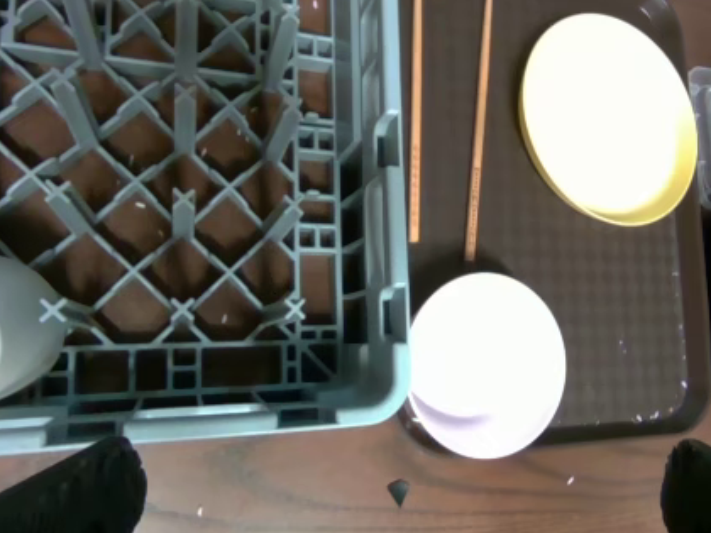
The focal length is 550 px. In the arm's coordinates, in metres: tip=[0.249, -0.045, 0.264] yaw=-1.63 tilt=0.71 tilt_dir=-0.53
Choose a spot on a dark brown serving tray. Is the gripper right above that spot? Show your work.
Dark brown serving tray: pixel (618, 281)
Spot straight below the gripper: (247, 402)
Error right in the image: about 0.309 m
Error up in the image: about 0.092 m
Image right, in the arm's axes = (cos(yaw), sin(yaw)) = (cos(-1.63), sin(-1.63)) = (-0.059, -0.998)
Image up, in the arm's axes = (-sin(yaw), cos(yaw)) = (0.998, -0.059)
Move = error right * image right + error up * image up = 0.309 * (-0.059, -0.998) + 0.092 * (0.998, -0.059) = (0.074, -0.314) m
New position = tip + move = (0.249, -0.045) + (0.074, -0.314) = (0.323, -0.359) m
Length of the move = sqrt(0.074^2 + (-0.314)^2) = 0.323 m
Lined up (within 0.02 m)? 0.323 >= 0.02, so no
